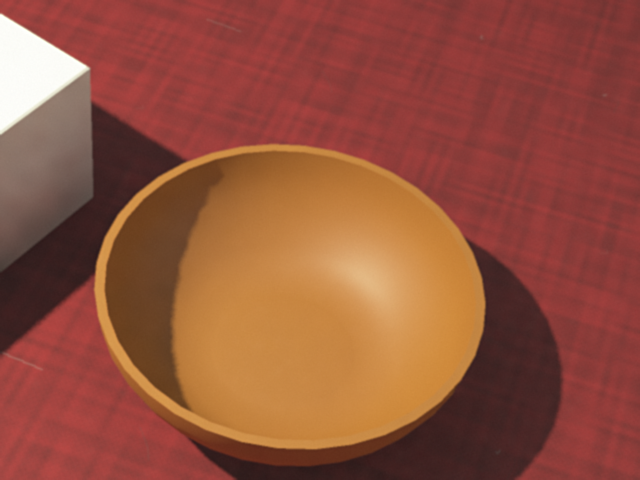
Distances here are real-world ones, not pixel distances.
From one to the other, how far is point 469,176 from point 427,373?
111 mm

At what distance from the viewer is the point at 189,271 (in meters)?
0.499

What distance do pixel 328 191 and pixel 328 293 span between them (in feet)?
0.118

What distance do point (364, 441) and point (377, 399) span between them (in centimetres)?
5.2

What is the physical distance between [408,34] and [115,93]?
0.129m

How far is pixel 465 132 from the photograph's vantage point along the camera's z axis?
57.3cm

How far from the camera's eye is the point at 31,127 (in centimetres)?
47.1

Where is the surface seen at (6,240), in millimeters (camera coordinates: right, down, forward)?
(-108, 0, 494)

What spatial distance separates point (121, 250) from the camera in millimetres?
474

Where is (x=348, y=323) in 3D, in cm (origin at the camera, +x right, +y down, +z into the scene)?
(1.0, 2.9, 49.8)

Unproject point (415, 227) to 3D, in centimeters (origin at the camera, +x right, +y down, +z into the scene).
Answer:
(3.3, -0.4, 49.7)

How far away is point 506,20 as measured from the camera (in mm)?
622

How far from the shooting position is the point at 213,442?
0.426 m

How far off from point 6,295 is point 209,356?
0.075 m

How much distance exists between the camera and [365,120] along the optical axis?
0.572 m

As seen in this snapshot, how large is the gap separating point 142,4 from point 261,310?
172 millimetres

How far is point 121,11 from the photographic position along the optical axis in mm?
600

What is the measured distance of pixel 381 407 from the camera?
0.471 meters
